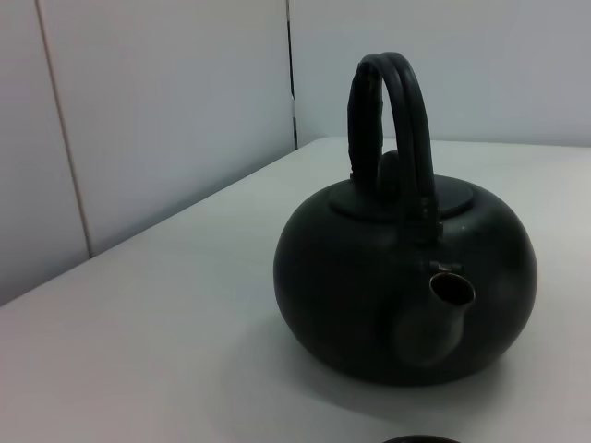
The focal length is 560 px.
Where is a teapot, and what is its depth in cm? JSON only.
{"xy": [406, 295], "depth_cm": 23.1}
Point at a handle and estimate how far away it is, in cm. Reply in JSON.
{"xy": [415, 135], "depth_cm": 23.2}
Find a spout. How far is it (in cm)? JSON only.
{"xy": [442, 309], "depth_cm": 19.9}
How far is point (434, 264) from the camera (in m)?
0.233
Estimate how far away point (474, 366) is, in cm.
25.9
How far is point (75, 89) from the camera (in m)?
0.455
